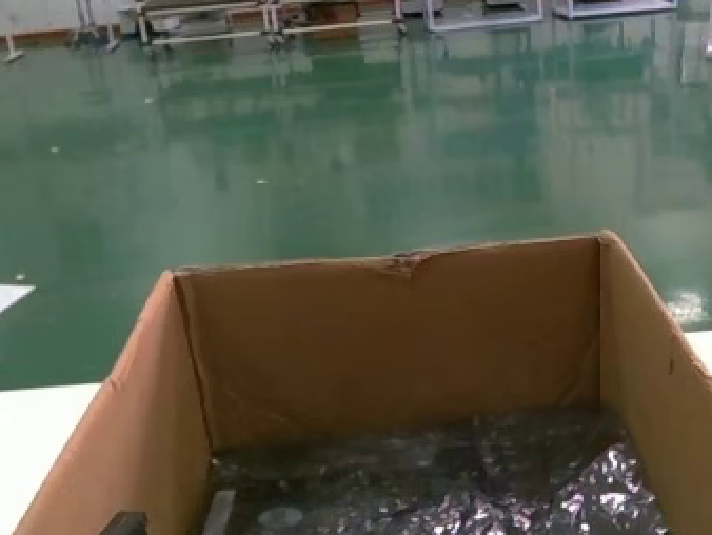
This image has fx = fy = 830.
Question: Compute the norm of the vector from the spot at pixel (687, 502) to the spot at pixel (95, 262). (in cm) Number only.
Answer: 308.7

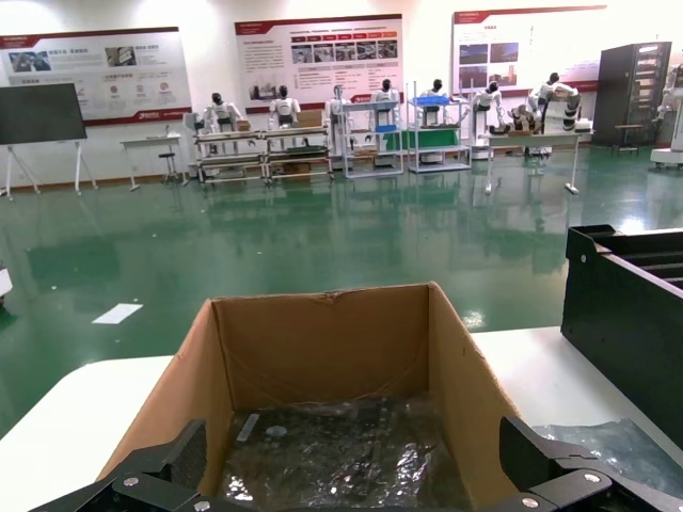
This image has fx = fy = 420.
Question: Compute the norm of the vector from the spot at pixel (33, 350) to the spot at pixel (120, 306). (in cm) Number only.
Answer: 57.3

